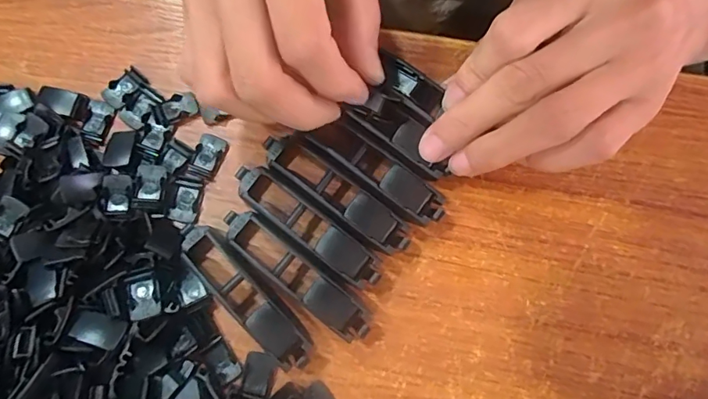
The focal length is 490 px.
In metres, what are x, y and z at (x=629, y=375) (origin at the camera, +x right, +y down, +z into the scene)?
(0.111, 0.071, 0.198)

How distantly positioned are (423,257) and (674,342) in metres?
0.106

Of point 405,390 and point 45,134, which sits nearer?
point 405,390

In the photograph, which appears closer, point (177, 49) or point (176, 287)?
point (176, 287)

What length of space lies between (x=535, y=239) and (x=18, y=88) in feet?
0.818

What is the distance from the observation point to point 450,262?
21.2cm

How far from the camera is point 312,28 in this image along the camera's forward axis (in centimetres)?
16.3

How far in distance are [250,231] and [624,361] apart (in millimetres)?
164

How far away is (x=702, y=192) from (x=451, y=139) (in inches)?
4.49

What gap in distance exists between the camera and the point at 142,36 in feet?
0.784

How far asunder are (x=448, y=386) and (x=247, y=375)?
0.273 feet

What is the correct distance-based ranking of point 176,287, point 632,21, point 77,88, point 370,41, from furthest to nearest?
point 77,88
point 176,287
point 370,41
point 632,21

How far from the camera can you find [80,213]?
20.7 centimetres

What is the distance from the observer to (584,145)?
174 mm

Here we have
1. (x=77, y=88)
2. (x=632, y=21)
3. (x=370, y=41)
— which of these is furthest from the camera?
(x=77, y=88)

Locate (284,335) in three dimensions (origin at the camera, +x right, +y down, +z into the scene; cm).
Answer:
(-2.9, 5.7, 20.6)

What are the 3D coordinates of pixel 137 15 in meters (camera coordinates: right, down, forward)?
(-0.106, -0.090, 0.241)

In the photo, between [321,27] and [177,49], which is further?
[177,49]

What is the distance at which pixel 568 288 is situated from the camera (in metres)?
0.206

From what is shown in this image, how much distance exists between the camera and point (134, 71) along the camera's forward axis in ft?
0.768

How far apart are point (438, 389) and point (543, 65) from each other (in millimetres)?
132

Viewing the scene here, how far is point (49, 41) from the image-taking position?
24.1cm

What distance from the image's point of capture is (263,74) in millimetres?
166
